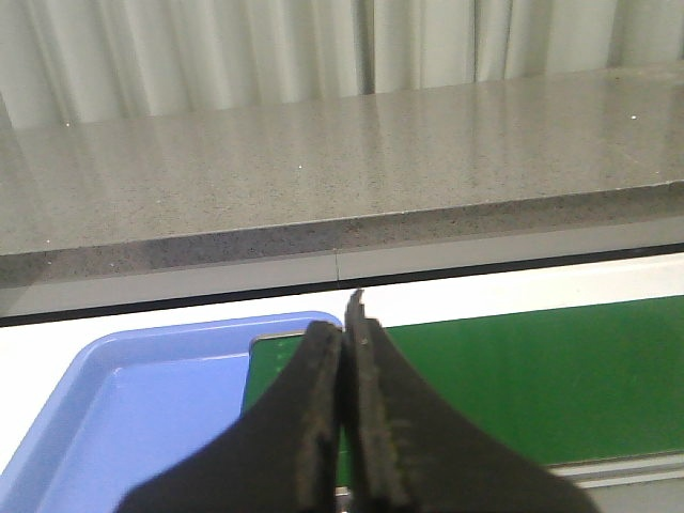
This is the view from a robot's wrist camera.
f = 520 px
Say the depth of pixel (78, 421).
Approx. 466 millimeters
I want to know how far pixel (464, 32) is from pixel (481, 57).
Approx. 71 millimeters
Camera distance of pixel (464, 32)?
Approx. 1116 millimeters
